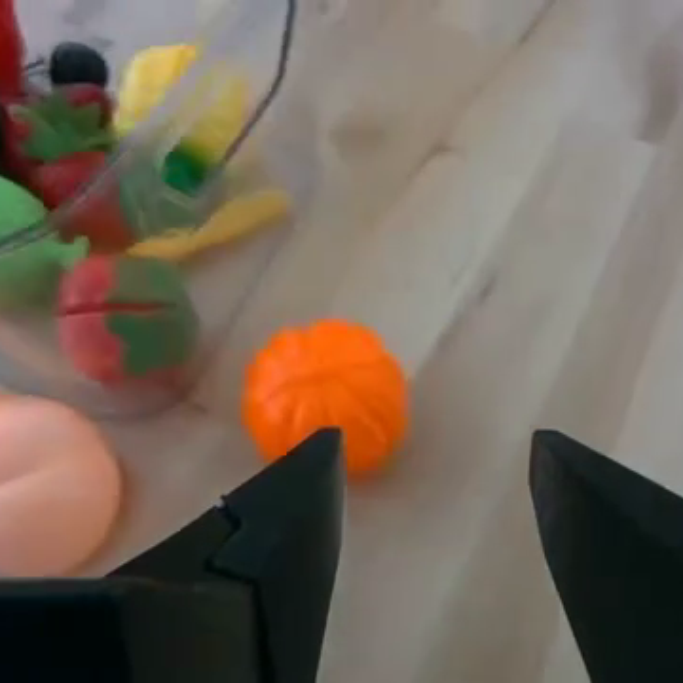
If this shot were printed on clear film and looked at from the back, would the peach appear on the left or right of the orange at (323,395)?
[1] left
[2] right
[2]
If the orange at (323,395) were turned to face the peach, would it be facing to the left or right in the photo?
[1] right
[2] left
[2]
